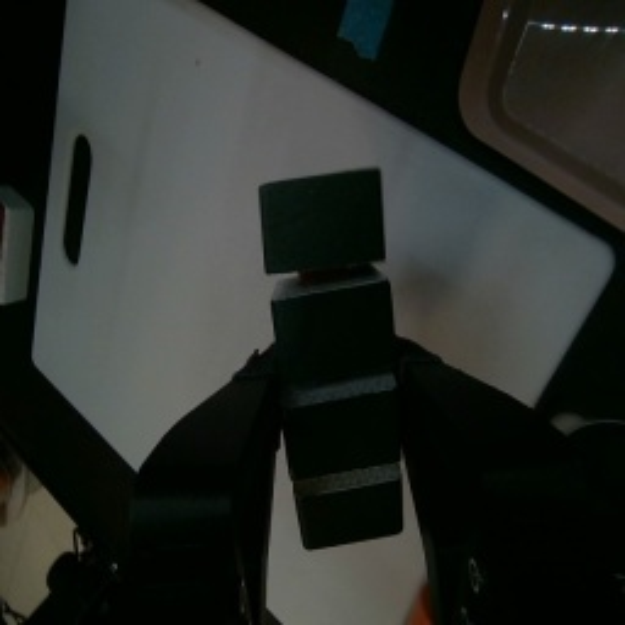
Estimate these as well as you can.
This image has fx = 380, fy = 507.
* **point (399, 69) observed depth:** 21 centimetres.
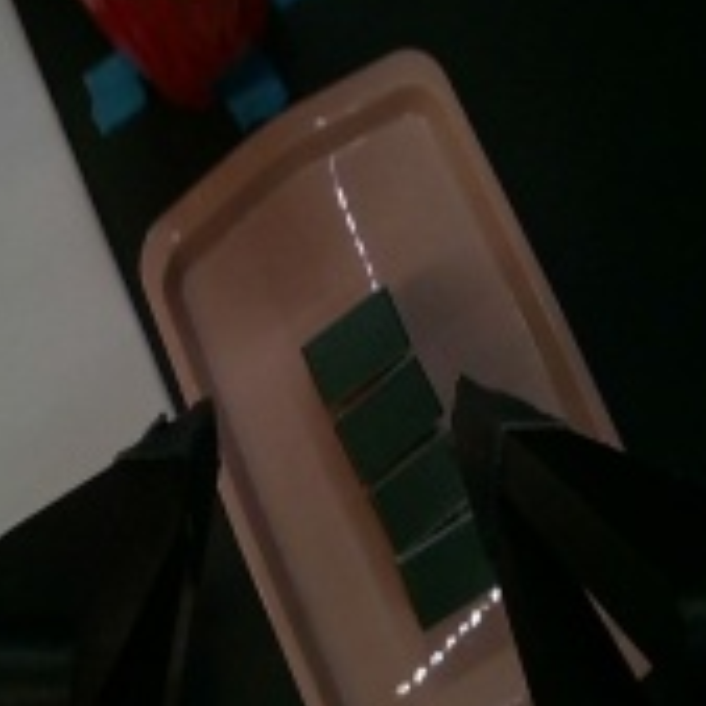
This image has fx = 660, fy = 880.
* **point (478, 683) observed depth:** 27 centimetres.
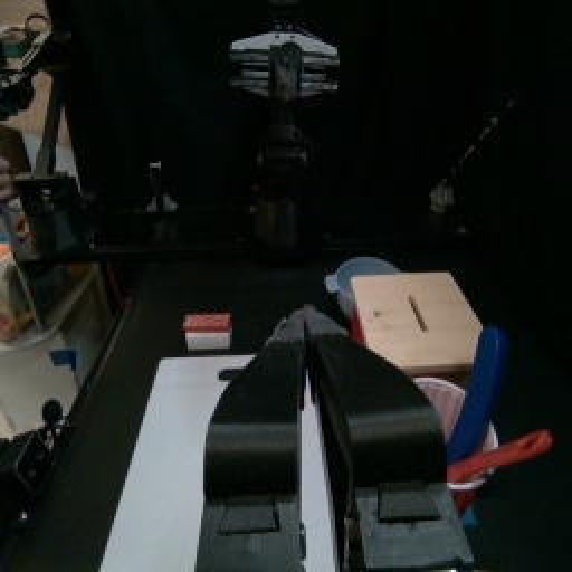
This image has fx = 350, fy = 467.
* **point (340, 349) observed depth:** 10 centimetres.
